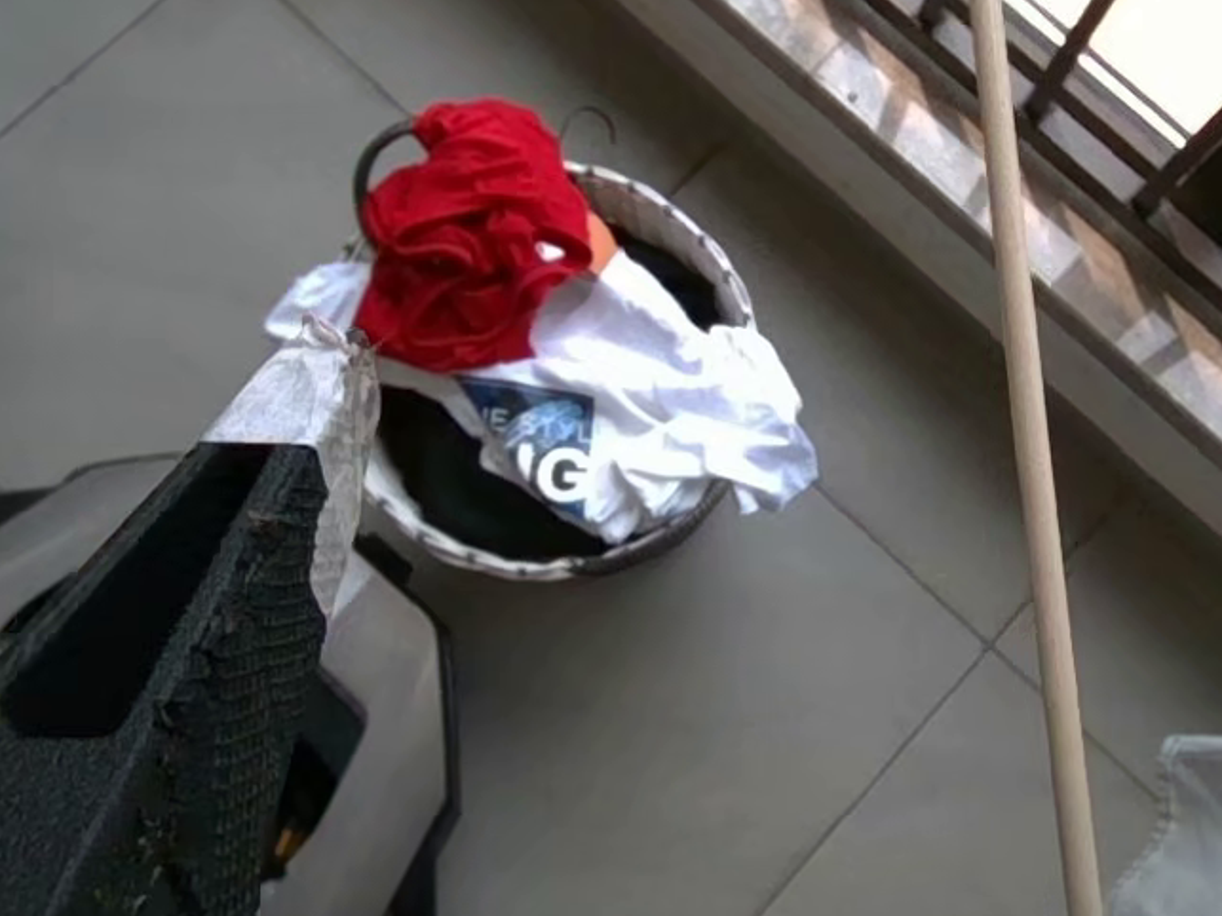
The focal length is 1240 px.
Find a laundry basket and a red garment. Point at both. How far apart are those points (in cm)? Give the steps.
Laundry basket: pixel (671, 246), depth ≈ 109.3 cm
Red garment: pixel (474, 223), depth ≈ 97.3 cm
Offset across the image ≈ 14.7 cm
Depth offset = 109.3 − 97.3 = 12.0 cm
Straight-line distance = √(offset across the image² + depth offset²) = √(14.7² + 12.0²) = 19.0 cm
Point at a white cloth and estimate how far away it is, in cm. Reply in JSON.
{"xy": [671, 398], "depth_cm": 100.4}
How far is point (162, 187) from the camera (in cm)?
140.5
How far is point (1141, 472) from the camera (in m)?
1.297
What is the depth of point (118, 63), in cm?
143.3
